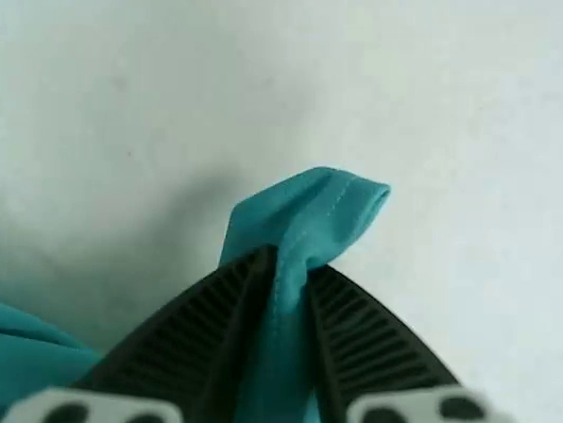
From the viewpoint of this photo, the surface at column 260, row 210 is 13 cm away.
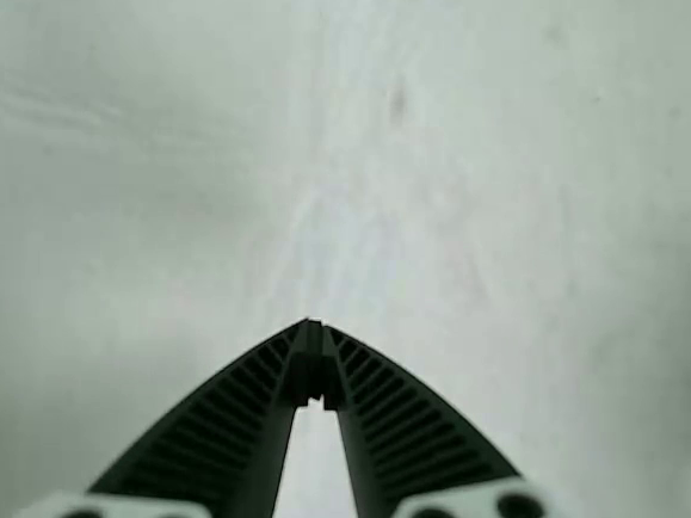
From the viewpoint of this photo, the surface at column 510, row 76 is 18 cm away.
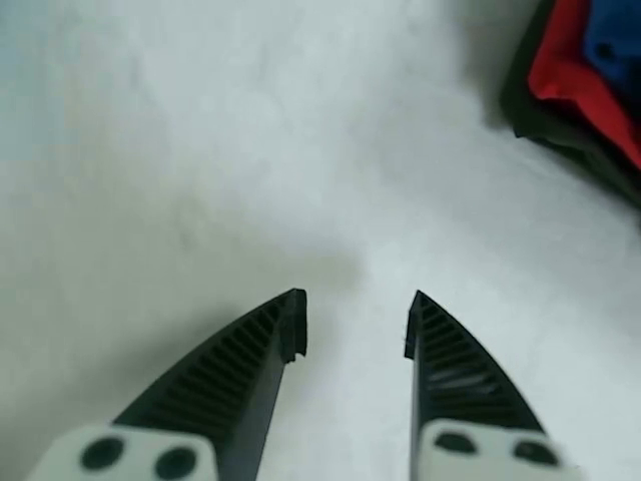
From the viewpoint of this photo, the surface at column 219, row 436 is 8 cm away.
